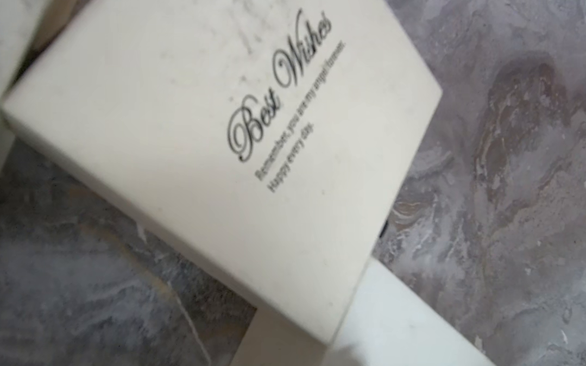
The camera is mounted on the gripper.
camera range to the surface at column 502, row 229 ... 0.203 m
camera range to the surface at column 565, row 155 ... 0.247 m
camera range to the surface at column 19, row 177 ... 0.080 m
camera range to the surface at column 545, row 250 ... 0.231 m
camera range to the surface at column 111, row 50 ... 0.062 m
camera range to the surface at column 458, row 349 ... 0.117 m
